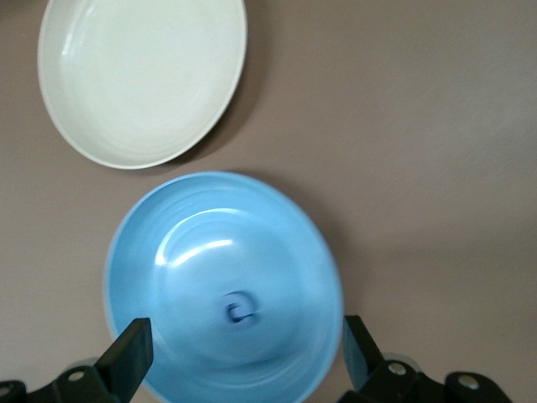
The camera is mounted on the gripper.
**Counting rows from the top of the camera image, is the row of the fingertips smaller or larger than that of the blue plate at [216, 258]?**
larger

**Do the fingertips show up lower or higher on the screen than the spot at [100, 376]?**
higher

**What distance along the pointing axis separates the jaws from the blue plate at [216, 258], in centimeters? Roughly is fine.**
11

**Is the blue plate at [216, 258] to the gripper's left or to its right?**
left

